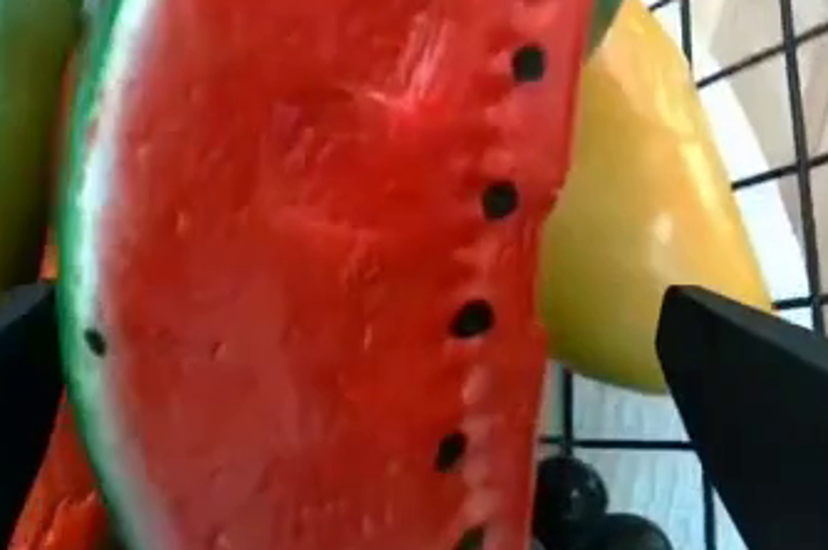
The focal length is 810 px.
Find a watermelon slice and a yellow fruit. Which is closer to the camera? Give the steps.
Watermelon slice: pixel (323, 102), depth ~ 8.2 cm
Yellow fruit: pixel (643, 234), depth ~ 15.5 cm
Comparison: 8.2 < 15.5
Closer to the camera: watermelon slice
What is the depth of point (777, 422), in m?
0.084
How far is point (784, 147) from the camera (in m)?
0.247
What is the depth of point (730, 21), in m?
0.258
